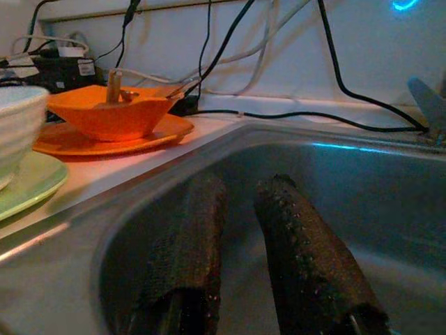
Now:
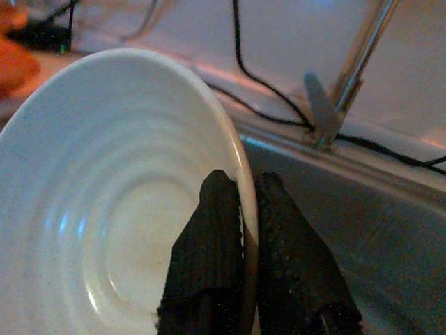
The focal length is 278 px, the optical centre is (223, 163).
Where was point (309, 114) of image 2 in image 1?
[420, 117]
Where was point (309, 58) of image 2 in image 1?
[407, 67]
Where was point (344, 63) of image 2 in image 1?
out of view
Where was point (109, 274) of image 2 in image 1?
hidden
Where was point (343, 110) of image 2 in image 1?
out of view
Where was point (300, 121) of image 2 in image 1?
[411, 125]
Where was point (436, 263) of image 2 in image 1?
out of view
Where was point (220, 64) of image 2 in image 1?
[320, 94]
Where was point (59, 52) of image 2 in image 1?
[192, 115]
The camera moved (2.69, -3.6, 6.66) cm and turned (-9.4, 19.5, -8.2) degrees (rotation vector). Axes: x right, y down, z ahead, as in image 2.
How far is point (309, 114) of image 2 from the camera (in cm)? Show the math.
Match in image 1: (420, 117)
Lens distortion: small
With the camera's turn undone = (420, 117) rotated by (9.4, -19.5, 8.2) degrees = (312, 99)
Parallax in y = 99 − 114 = -15 px
Pixels from centre = 99 − 163 = -64 px
Depth = (focal length × move down − pixels from centre × move ahead) / parallax = (278 × (-3.6) − (-64) × 6.66) / (-15) = (-1000.8 − (-426.24)) / (-15) = -574.56 / (-15) = 38.3 cm
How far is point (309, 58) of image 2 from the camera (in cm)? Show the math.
Match in image 1: (407, 67)
Lens distortion: small
With the camera's turn undone = (407, 67) rotated by (9.4, -19.5, 8.2) degrees = (312, 51)
Parallax in y = 51 − 58 = -7 px, too small to triangulate
Estimated depth ≈ 36.3 cm
